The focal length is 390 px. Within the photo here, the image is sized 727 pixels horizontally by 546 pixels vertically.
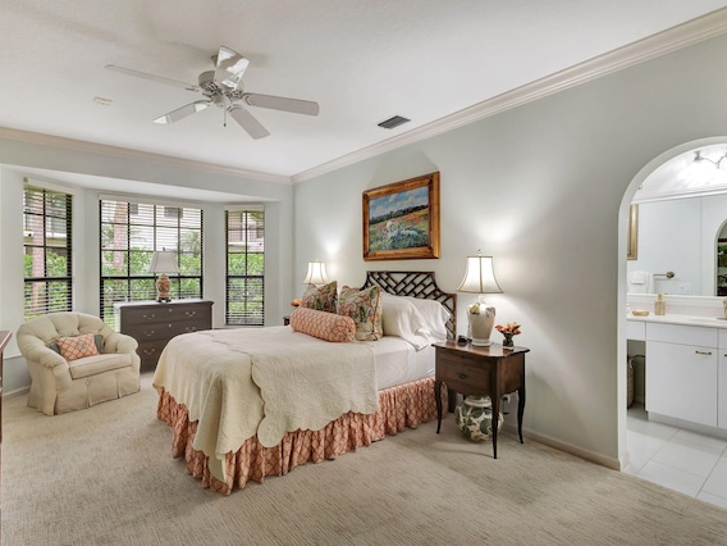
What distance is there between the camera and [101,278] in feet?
18.2

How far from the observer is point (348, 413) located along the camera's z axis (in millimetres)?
3043

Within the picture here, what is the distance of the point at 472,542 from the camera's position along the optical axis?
2.02 m

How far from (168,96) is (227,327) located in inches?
157

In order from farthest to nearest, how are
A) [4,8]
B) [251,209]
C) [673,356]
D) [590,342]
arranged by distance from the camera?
[251,209] > [673,356] > [590,342] > [4,8]

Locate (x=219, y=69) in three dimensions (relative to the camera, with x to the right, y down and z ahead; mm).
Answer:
(-914, -1288, 2499)

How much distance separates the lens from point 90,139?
14.6ft

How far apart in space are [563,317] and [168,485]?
305 cm

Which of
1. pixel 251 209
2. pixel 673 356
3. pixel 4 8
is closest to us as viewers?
pixel 4 8

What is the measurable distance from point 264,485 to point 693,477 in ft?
9.36

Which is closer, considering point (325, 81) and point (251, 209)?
point (325, 81)

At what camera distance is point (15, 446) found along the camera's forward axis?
3.09 metres

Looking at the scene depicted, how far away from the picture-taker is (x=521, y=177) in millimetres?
3314

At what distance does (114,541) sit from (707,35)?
4364 mm

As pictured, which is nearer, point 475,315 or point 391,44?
point 391,44

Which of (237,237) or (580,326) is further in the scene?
(237,237)

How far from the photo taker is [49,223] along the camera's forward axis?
16.3 feet

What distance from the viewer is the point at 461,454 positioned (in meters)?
2.98

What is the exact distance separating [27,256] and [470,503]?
5417mm

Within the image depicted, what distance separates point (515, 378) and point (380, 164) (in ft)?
9.47

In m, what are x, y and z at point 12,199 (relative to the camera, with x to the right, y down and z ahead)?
(-3.96, -0.83, 4.44)

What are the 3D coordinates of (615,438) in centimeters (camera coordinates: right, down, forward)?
(176, 116, 276)

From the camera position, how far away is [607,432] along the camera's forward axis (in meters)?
2.81
